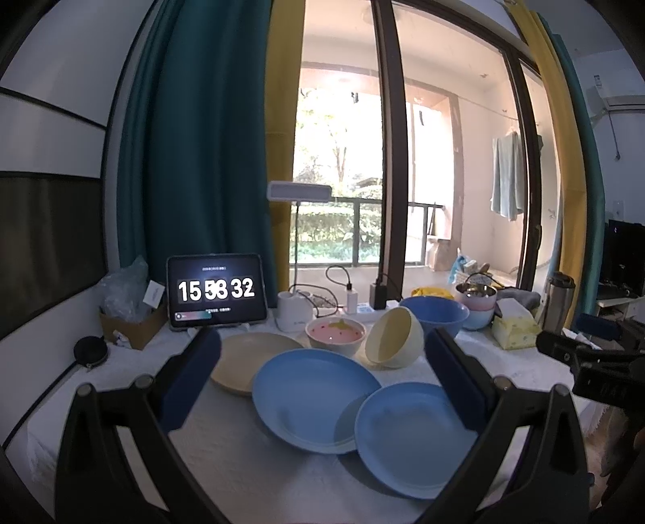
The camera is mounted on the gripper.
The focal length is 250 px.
The z-distance from the camera to pixel (463, 246) is two hundred thirty-two centimetres.
The depth of pixel (323, 223) is two hundred twenty-two centimetres.
Measured from the camera, the farther of pixel (321, 433) and pixel (441, 249) is pixel (441, 249).
In the comparison between pixel (481, 218) and pixel (223, 289), the closer to the camera is pixel (223, 289).
Pixel (223, 289) lies at a distance from pixel (323, 223) of about one hundred seventy-two centimetres.
The depth of pixel (253, 293) is sixty centimetres.
